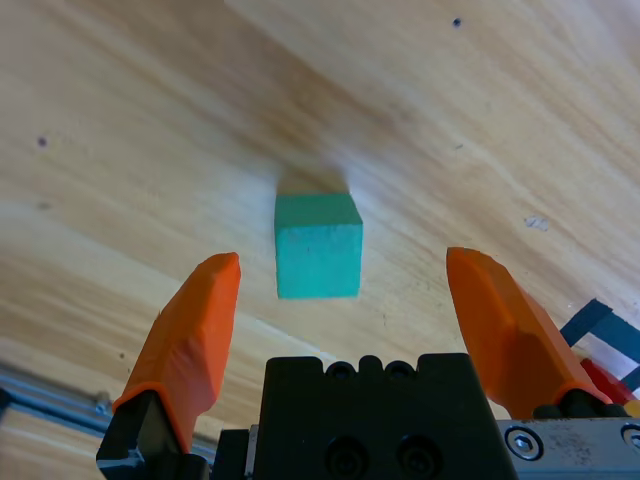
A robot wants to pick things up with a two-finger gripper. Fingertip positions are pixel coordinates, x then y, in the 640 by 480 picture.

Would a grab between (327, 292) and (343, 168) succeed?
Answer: Yes

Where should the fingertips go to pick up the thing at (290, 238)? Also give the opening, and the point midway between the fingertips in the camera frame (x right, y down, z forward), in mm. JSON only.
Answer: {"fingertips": [[256, 236], [371, 233]], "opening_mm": 62, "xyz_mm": [-2, -4, 211]}

